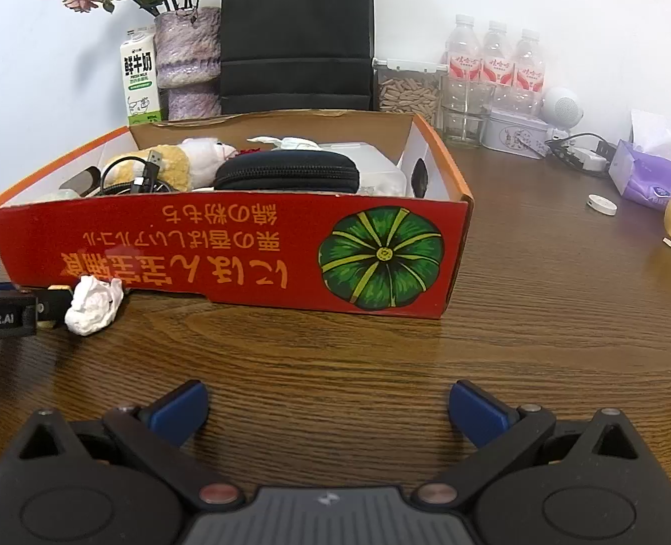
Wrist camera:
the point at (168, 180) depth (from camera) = 11 inches
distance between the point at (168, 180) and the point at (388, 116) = 9 inches
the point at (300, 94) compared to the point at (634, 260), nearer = the point at (634, 260)
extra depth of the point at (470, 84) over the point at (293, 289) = 13 inches
